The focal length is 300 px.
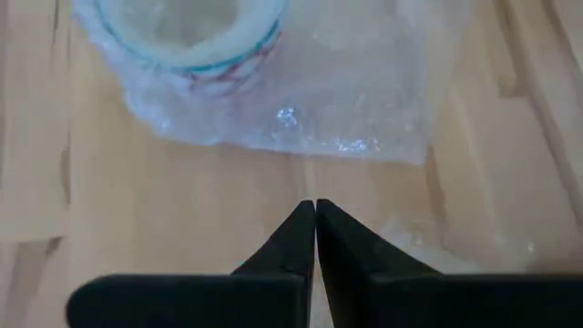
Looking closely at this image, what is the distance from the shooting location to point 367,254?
66 mm

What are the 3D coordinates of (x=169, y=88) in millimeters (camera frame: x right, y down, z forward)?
(-93, -59, 227)

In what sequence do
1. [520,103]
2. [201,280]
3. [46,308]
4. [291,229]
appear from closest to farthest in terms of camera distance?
[201,280] < [291,229] < [46,308] < [520,103]

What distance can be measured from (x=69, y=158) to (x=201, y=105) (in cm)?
10.0

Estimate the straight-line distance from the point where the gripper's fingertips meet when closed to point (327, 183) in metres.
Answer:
0.11

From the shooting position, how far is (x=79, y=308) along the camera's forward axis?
0.03 metres

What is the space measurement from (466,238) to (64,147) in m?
0.30

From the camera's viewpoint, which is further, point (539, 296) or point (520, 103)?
point (520, 103)

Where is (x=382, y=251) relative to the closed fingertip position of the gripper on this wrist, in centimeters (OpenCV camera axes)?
(1.0, 0.1, -4.2)

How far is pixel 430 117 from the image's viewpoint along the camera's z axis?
24.1cm

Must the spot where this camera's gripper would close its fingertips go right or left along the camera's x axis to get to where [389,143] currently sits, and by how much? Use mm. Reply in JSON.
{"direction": "right", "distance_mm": 66}

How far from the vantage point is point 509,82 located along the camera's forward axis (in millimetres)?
255

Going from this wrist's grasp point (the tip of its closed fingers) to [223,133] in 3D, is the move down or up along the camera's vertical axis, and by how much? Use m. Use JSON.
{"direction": "up", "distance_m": 0.042}

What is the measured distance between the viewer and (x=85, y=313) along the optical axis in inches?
1.37

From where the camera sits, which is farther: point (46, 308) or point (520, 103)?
point (520, 103)

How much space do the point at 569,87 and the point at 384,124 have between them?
0.18m

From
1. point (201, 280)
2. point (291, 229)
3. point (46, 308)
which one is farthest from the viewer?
point (46, 308)

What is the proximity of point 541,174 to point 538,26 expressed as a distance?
14.2 centimetres

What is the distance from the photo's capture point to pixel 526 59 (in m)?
0.26

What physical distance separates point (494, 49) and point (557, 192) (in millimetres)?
132

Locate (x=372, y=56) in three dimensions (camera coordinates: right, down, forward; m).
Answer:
(0.068, -0.092, 0.249)

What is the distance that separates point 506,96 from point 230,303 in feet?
0.98

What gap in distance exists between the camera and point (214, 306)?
0.113 ft

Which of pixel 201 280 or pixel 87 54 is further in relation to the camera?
pixel 87 54

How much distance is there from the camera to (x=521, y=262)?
0.22m

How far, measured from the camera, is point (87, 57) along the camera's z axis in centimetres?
22.7

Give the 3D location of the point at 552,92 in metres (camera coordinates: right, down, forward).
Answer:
(0.229, -0.064, 0.257)
